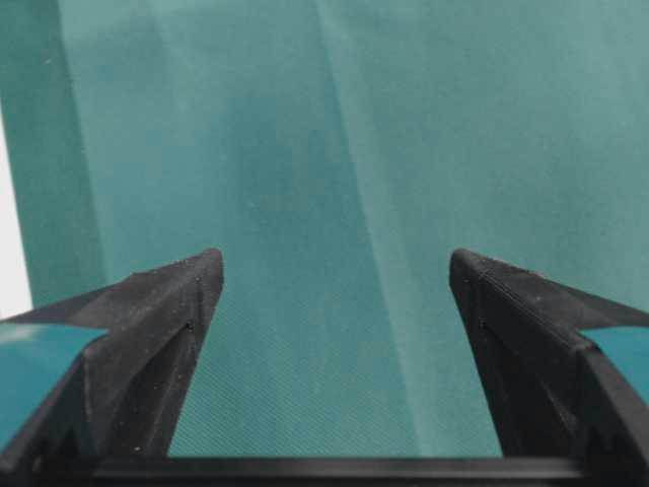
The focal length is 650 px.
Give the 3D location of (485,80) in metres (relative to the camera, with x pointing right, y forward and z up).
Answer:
(0.069, 0.262, 0.064)

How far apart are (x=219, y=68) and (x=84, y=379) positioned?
0.638 ft

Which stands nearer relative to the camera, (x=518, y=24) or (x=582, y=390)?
(x=582, y=390)

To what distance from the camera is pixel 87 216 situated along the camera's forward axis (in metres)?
0.260

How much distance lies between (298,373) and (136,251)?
0.264 ft

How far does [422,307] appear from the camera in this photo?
249 mm

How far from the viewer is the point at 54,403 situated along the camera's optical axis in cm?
9.0

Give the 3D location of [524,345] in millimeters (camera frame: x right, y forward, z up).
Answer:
(37, 114, -19)

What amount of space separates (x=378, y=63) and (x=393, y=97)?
1.6 centimetres

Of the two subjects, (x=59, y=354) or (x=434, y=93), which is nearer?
(x=59, y=354)

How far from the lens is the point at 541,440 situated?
122mm

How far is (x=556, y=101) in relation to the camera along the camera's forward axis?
0.259 m

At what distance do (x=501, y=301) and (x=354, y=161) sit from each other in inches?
5.61

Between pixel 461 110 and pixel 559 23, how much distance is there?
0.055m

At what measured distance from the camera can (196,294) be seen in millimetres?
148

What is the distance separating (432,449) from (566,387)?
0.502 feet

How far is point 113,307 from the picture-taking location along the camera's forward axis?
11.6 cm

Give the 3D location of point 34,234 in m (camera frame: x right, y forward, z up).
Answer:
(-0.112, 0.259, 0.002)

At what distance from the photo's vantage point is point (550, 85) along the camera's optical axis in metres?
0.260

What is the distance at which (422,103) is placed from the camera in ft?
0.858
